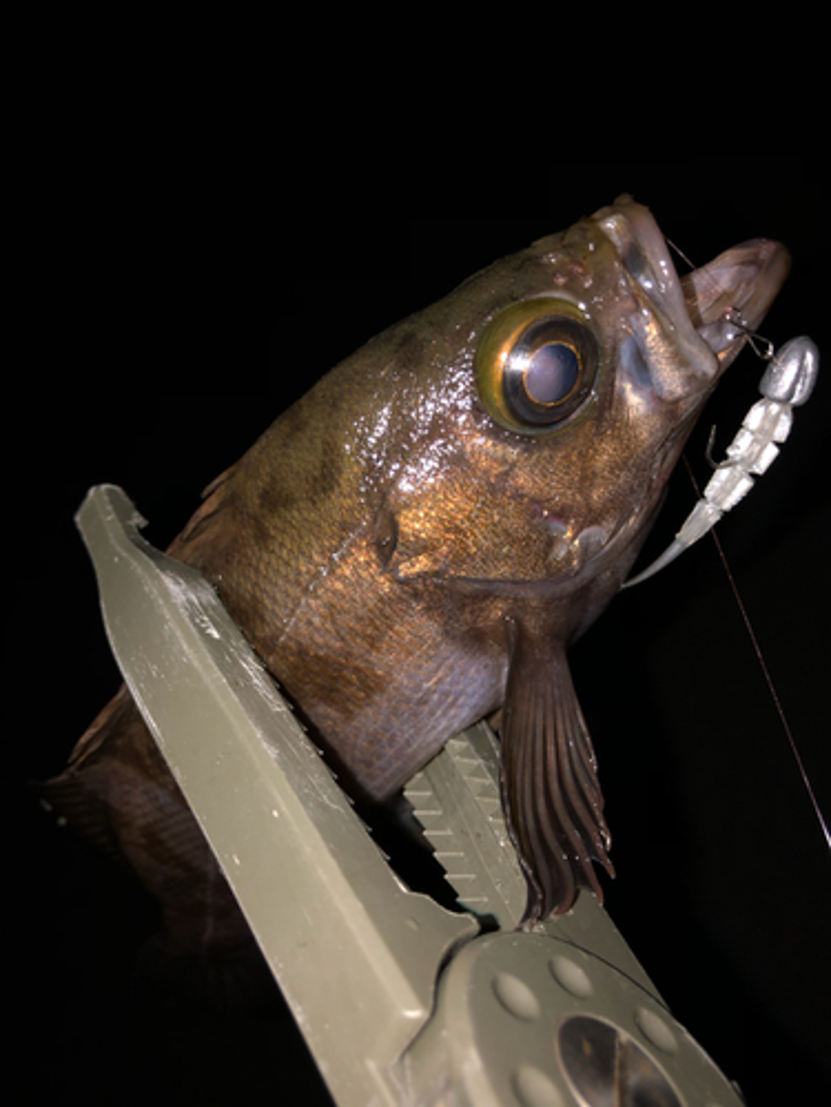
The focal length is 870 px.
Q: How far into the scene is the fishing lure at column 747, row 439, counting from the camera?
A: 0.131 m
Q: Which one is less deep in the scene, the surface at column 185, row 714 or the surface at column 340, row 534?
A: the surface at column 185, row 714
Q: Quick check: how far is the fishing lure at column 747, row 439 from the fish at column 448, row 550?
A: 0.049 m
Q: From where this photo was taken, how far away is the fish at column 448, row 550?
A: 0.144 m
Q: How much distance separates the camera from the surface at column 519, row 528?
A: 0.142 m
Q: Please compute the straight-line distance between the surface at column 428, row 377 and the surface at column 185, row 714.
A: 0.066 m
